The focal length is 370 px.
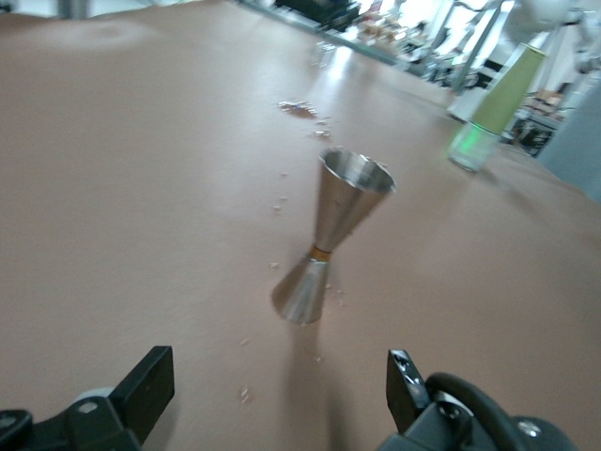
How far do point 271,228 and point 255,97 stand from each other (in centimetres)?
39.2

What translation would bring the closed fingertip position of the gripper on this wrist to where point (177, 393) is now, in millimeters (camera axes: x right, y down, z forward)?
(-57, 26, 30)

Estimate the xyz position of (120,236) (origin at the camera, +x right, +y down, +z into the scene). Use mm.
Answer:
(-137, 5, 271)

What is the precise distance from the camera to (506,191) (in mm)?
715

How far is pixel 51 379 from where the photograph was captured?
7.05 inches

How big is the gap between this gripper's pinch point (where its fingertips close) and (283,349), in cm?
7.8

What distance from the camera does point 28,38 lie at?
50.9 cm

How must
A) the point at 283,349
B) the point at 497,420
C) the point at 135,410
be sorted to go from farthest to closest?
the point at 283,349
the point at 135,410
the point at 497,420

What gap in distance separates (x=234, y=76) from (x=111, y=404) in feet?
2.298

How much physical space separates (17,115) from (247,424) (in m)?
0.364

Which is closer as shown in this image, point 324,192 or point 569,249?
point 324,192

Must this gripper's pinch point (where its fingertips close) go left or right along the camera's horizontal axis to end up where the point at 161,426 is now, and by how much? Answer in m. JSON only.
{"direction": "left", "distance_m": 0.060}

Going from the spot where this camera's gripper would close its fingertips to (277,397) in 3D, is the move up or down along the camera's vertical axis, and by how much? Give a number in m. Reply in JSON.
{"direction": "down", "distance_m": 0.036}

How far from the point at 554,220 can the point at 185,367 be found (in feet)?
2.329

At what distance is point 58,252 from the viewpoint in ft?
0.791

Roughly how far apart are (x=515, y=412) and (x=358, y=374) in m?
0.125

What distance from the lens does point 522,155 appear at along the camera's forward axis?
1.069m

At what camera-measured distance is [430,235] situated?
0.448 meters

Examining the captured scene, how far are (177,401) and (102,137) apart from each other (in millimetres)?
295

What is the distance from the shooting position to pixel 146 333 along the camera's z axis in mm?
217

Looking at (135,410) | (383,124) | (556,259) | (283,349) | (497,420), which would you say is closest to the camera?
(497,420)

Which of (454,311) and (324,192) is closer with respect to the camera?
(324,192)

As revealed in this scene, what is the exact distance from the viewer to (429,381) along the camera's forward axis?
4.84 inches

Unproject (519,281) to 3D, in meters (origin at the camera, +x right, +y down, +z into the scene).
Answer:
(0.258, 0.062, 0.430)

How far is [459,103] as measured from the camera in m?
1.173

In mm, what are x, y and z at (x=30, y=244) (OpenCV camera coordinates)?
(-180, 10, 237)

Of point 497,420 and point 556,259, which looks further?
point 556,259
